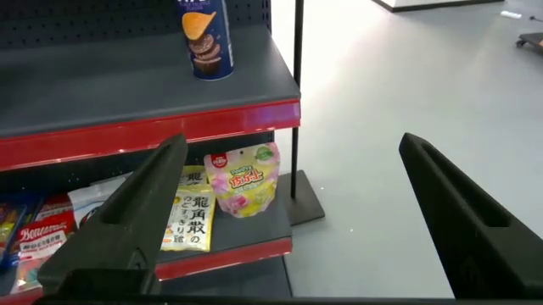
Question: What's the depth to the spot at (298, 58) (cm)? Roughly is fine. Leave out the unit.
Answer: 85

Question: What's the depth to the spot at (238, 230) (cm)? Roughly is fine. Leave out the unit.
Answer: 72

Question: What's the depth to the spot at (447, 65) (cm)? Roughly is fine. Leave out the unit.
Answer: 233

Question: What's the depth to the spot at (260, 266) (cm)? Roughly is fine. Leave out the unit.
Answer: 101

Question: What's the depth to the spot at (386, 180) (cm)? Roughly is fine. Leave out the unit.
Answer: 153

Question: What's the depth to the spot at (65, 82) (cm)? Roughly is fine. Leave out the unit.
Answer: 45

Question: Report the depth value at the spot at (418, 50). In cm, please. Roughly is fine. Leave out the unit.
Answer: 247

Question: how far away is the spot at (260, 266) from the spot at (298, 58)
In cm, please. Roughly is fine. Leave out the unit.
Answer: 71

